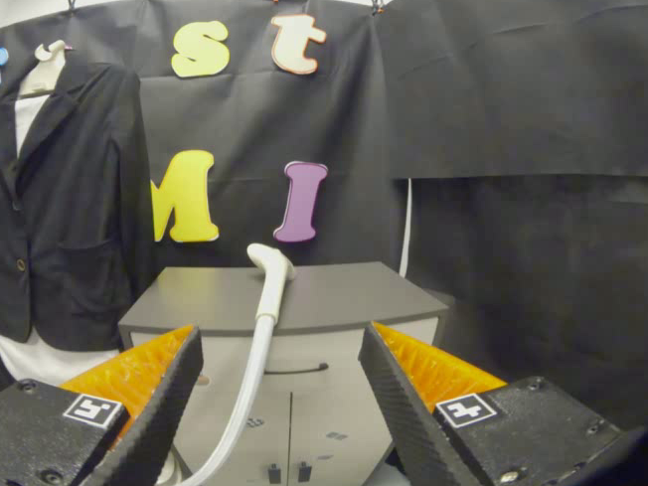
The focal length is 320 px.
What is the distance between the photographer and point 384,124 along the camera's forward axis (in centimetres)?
105.3

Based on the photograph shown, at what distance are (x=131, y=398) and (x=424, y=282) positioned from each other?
108.6cm

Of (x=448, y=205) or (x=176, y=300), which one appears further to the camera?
(x=448, y=205)

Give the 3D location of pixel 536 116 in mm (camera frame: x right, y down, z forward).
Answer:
(465, -281, 515)

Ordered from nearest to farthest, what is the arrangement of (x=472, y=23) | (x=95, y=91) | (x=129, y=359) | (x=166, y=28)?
(x=129, y=359) < (x=95, y=91) < (x=472, y=23) < (x=166, y=28)

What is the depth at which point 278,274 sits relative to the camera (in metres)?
0.55

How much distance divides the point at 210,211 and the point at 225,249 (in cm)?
15.2

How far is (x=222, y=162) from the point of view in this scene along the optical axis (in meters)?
0.93

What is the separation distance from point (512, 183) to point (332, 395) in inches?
26.28

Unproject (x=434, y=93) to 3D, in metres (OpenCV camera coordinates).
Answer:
(0.338, -0.480, 0.796)

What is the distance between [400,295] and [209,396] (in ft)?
1.27

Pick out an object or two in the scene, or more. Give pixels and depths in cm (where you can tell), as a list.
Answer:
- thin white cord [407,225]
- grey cabinet [337,294]: 59.0 cm
- black blazer [55,215]: 40.1 cm

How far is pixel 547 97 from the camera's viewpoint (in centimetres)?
47.0

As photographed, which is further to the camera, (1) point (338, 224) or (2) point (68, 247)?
(1) point (338, 224)

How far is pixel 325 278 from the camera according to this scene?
0.69m

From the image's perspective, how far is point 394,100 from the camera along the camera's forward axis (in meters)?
0.99

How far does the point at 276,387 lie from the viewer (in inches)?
18.59

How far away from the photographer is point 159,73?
0.80m
